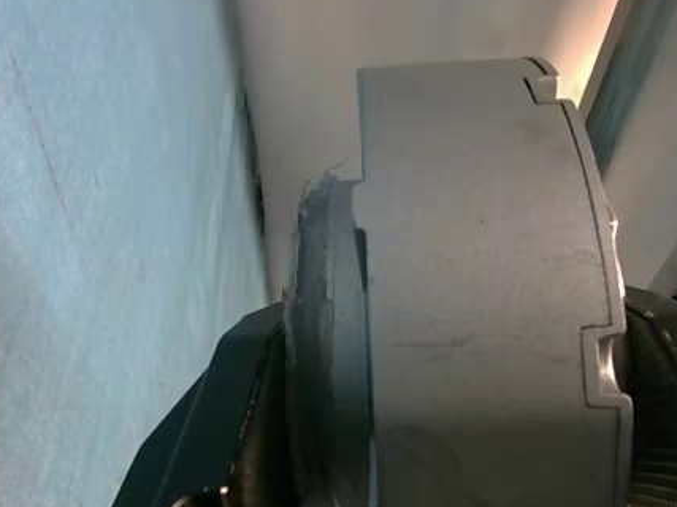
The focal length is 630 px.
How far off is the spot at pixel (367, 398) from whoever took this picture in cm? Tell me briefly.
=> 7.6cm from the camera.
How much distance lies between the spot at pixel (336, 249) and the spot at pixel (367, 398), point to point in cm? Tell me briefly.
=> My estimate is 2.0cm.
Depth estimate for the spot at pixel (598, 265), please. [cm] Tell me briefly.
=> 7.5cm or so.
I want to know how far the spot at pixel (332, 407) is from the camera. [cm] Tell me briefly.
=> That's 7.9cm.
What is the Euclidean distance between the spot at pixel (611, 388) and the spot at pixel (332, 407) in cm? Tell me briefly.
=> Straight line: 3.4cm.
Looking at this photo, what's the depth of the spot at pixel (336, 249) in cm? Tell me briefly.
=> Close to 8.5cm.
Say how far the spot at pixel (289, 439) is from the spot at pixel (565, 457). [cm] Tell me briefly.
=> I'd say 3.4cm.
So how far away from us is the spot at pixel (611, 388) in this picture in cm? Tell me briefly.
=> 7.1cm.
